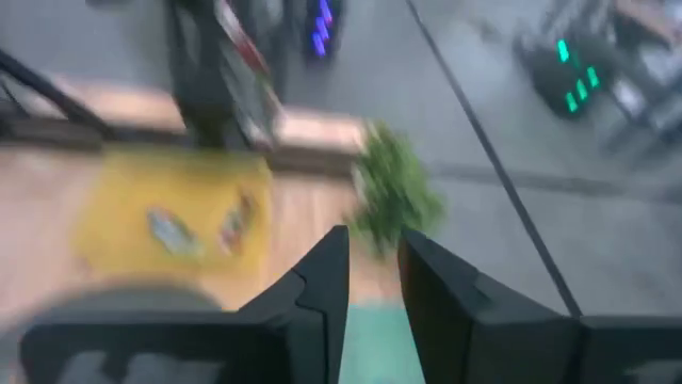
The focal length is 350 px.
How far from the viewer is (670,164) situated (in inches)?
115.71

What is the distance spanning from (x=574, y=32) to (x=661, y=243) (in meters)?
1.987

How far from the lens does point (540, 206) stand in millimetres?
2191

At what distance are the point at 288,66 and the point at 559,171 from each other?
2193 mm

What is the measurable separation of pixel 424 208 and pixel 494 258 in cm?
152.0

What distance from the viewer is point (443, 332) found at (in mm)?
72

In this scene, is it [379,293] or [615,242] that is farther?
[615,242]

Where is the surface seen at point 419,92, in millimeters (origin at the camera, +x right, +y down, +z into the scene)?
(644, -805, 2795)

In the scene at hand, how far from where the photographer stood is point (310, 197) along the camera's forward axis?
2.146ft

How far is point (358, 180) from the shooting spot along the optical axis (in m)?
0.683

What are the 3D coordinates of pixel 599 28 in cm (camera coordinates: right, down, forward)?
(233.4, -146.1, 304.3)

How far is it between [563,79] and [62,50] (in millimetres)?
3887

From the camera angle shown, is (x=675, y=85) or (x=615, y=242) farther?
(x=675, y=85)

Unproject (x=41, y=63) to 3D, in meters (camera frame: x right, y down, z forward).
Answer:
(-1.736, -0.734, 1.953)

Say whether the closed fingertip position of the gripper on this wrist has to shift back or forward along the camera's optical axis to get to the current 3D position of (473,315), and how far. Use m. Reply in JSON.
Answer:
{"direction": "back", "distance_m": 0.050}

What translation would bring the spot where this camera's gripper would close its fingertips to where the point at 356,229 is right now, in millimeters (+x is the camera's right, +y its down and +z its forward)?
(13, 42, 416)

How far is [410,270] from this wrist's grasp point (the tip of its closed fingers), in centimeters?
2.0

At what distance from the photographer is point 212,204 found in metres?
0.588

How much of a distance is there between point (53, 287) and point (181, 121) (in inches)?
14.59

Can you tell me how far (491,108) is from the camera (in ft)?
9.464

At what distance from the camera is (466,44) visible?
3.692 meters

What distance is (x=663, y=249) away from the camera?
7.208 ft

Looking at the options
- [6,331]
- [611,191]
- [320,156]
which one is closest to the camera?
[6,331]

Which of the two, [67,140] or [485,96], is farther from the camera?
[485,96]

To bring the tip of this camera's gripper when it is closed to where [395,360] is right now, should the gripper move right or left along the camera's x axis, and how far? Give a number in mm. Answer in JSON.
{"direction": "right", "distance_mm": 69}

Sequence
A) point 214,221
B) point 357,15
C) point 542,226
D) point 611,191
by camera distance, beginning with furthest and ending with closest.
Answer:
point 357,15 → point 611,191 → point 542,226 → point 214,221

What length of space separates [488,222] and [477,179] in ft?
1.148
